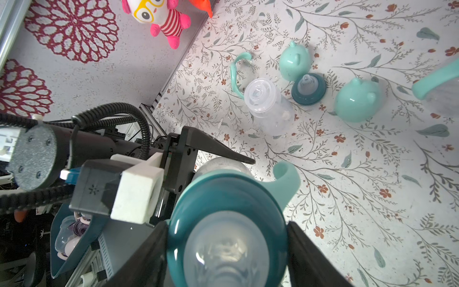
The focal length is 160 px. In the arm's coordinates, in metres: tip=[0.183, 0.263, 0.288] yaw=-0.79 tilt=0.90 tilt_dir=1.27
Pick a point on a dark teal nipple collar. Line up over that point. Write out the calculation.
Dark teal nipple collar: at (223, 195)
Spot straight below the gripper: (228, 232)
Offset right in the picture ≈ 0.009 m, ignoring height (the point only appears left of the landing spot because of the viewpoint)
Offset up in the picture ≈ 0.019 m
Picture right, in the arm's axes = (cos(yaw), sin(yaw)) = (cos(-0.79), sin(-0.79)) = (0.704, -0.710)
Picture up, in the arm's axes = (-sin(yaw), cos(yaw)) = (0.710, 0.704)
Move = offset right × picture right + offset up × picture up = 0.009 × (0.704, -0.710) + 0.019 × (0.710, 0.704) = (0.020, 0.007) m
Goal = tip + move = (0.183, 0.263) + (0.020, 0.007) = (0.203, 0.270) m
Distance to move = √(0.020² + 0.007²) = 0.021 m
Already lined up (within 0.02 m)? 0.021 ≥ 0.02, so no
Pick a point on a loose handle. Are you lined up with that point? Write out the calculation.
Loose handle: at (234, 72)
Spot straight below the gripper: (228, 232)
Offset right in the picture ≈ -0.104 m, ignoring height (the point only appears right of the landing spot because of the viewpoint)
Offset up in the picture ≈ 0.286 m
Picture right, in the arm's axes = (cos(yaw), sin(yaw)) = (cos(-0.79), sin(-0.79)) = (0.704, -0.710)
Picture up, in the arm's axes = (-sin(yaw), cos(yaw)) = (0.710, 0.704)
Move = offset right × picture right + offset up × picture up = -0.104 × (0.704, -0.710) + 0.286 × (0.710, 0.704) = (0.130, 0.275) m
Goal = tip + move = (0.183, 0.263) + (0.130, 0.275) = (0.313, 0.538) m
Distance to move = √(0.130² + 0.275²) = 0.304 m
Lined up (within 0.02 m)? 0.304 ≥ 0.02, so no
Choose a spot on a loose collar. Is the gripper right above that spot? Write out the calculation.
Loose collar: at (309, 90)
Spot straight below the gripper: (228, 232)
Offset right in the picture ≈ 0.050 m
Offset up in the picture ≈ 0.211 m
Picture right, in the arm's axes = (cos(yaw), sin(yaw)) = (cos(-0.79), sin(-0.79)) = (0.704, -0.710)
Picture up, in the arm's axes = (-sin(yaw), cos(yaw)) = (0.710, 0.704)
Move = offset right × picture right + offset up × picture up = 0.050 × (0.704, -0.710) + 0.211 × (0.710, 0.704) = (0.185, 0.113) m
Goal = tip + move = (0.183, 0.263) + (0.185, 0.113) = (0.368, 0.376) m
Distance to move = √(0.185² + 0.113²) = 0.217 m
Lined up (within 0.02 m)? 0.217 ≥ 0.02, so no
